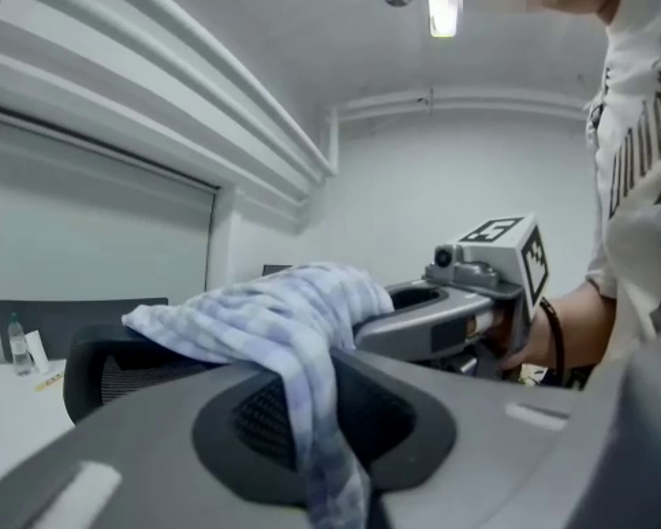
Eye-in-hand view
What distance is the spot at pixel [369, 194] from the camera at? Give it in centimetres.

I'd say 198.3 centimetres.

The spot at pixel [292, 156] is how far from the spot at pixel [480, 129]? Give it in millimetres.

Just about 1891 millimetres.

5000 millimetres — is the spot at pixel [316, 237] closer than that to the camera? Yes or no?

yes

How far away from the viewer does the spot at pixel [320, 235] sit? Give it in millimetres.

I'd estimate 2125 millimetres.

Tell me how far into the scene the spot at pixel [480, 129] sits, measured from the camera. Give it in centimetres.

160.7 centimetres.

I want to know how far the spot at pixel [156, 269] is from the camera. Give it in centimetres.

About 98.4 centimetres from the camera.

